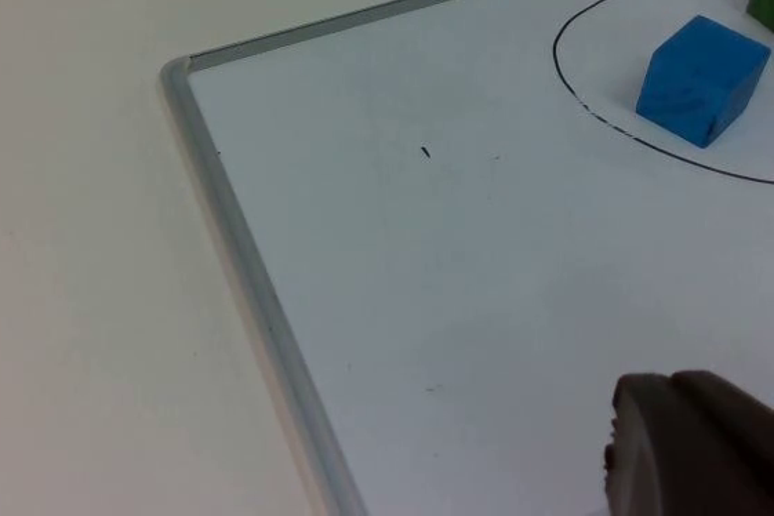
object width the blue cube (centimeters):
6.5
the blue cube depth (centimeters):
49.6
